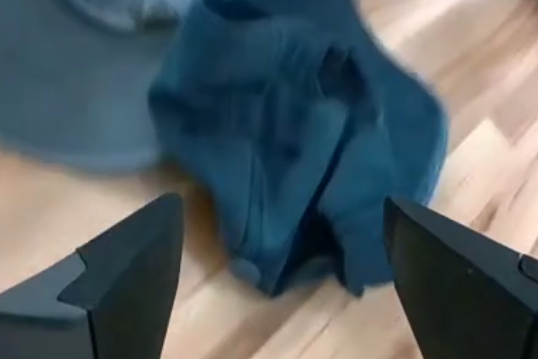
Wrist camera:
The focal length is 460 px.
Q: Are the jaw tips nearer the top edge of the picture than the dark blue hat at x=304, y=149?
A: No.
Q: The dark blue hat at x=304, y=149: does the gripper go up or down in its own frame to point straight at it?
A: Down.
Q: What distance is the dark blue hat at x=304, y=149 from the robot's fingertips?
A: About 15.3 centimeters.
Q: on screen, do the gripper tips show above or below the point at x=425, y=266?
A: Above.
